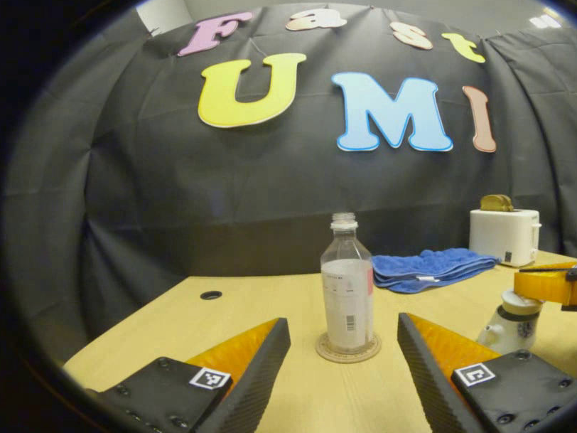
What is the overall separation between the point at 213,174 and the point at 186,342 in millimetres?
475

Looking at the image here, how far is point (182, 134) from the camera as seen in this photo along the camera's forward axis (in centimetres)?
60.2

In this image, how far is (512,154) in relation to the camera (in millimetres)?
559

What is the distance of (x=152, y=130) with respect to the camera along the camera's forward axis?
604mm

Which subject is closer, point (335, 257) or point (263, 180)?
point (335, 257)

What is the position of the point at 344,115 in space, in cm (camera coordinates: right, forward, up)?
(14.8, 58.5, 33.5)

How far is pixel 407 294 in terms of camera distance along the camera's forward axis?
1.356 ft

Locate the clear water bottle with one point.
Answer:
[346, 296]

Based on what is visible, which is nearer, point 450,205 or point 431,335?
point 431,335

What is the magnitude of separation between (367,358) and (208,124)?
723 millimetres

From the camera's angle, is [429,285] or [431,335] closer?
[431,335]

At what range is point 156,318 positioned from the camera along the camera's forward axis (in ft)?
1.266

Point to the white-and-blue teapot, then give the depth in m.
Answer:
(511, 328), 0.126 m

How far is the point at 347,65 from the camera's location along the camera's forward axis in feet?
1.887

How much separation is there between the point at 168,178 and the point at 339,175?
50.4 centimetres

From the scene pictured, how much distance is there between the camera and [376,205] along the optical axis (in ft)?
1.952

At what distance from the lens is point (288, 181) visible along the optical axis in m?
0.601

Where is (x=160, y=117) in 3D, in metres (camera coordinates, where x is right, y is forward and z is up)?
(-0.444, 0.602, 0.364)

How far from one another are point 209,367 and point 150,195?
2.232 ft

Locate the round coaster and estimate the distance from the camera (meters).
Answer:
[349,357], 0.239 meters
